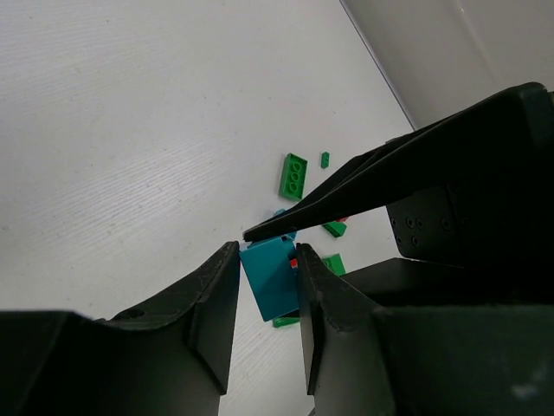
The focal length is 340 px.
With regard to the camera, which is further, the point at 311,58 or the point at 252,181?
the point at 311,58

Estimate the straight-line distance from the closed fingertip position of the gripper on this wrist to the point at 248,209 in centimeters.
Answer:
29.2

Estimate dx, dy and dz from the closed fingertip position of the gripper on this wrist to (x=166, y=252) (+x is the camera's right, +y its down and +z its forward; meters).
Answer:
(-0.119, 0.028, 0.225)

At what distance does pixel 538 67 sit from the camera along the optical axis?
54.3cm

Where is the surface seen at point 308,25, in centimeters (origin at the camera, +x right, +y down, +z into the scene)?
(5.0, -32.3, 58.1)

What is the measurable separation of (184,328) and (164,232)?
0.357m

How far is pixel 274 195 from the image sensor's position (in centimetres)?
46.6

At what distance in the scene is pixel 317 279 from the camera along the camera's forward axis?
10.1 cm

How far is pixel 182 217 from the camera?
1.286 ft

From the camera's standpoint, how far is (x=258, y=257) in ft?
0.436

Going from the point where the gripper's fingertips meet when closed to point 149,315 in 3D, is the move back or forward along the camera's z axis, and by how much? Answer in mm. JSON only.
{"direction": "back", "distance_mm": 79}

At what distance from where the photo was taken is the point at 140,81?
403 mm

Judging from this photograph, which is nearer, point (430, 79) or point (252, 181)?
point (252, 181)

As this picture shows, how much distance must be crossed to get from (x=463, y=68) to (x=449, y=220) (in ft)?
1.985

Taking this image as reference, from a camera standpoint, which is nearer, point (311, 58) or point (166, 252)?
point (166, 252)

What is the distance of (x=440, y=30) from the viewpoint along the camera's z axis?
1.995 feet

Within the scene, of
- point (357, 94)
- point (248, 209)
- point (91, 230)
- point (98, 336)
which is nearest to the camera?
point (98, 336)

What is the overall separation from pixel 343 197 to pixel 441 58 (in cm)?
63.9

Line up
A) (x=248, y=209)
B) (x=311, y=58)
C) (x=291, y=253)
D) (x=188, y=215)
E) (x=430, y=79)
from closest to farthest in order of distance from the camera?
(x=291, y=253) < (x=188, y=215) < (x=248, y=209) < (x=311, y=58) < (x=430, y=79)

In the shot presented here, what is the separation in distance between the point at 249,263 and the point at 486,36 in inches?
25.92

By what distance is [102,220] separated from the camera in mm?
348

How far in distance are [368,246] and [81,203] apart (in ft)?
1.304

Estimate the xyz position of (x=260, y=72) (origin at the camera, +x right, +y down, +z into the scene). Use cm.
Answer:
(-2.9, -20.8, 50.1)

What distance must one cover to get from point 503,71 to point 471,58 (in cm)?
5.8

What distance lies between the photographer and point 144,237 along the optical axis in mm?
366

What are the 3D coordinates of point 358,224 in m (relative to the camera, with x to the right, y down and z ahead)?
(0.125, 0.018, 0.535)

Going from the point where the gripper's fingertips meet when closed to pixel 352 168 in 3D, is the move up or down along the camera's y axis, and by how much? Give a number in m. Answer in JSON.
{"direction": "up", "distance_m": 0.040}
